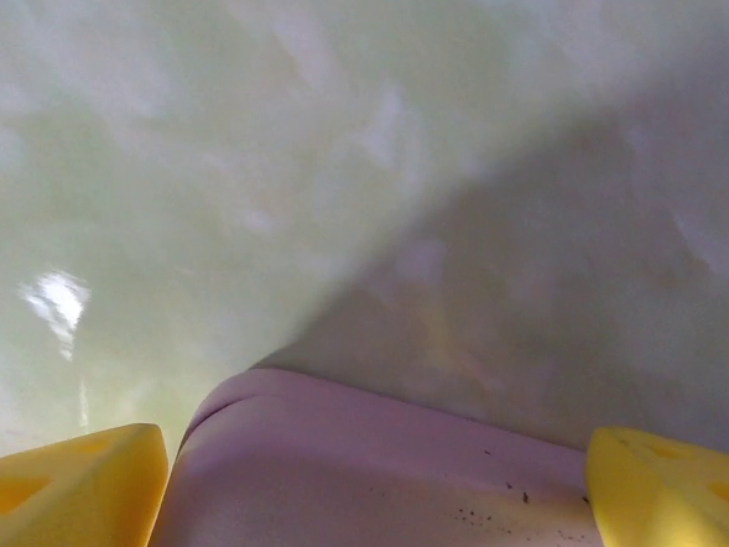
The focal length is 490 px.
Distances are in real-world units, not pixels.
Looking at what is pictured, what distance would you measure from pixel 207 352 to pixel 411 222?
50 mm

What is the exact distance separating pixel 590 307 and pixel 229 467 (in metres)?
0.085

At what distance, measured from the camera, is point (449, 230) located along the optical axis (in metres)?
0.102

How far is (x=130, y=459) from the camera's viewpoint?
83 mm

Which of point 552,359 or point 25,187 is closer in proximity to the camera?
point 25,187

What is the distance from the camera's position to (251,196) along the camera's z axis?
9.4 centimetres

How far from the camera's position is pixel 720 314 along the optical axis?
0.119 m

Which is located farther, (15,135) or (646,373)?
(646,373)

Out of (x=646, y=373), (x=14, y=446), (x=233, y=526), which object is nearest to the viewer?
(x=233, y=526)

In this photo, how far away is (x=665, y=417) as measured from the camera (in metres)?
0.123

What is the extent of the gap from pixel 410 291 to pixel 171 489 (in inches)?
2.27

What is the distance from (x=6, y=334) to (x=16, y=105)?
42mm

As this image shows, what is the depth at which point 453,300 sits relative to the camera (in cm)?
10.6

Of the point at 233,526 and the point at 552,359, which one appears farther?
the point at 552,359

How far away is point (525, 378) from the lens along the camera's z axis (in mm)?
114

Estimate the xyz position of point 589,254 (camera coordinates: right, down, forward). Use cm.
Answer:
(5.1, -0.4, 10.9)

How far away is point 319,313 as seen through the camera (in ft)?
0.333

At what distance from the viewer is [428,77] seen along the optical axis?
9.4 centimetres

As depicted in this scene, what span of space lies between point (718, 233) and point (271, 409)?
10.9 cm

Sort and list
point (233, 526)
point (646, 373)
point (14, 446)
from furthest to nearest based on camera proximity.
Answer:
point (646, 373) → point (14, 446) → point (233, 526)

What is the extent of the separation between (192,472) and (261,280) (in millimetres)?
37

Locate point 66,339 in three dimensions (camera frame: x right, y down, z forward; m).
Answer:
(-0.058, 0.013, 0.094)

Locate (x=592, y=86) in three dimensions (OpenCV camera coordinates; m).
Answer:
(0.048, -0.039, 0.100)
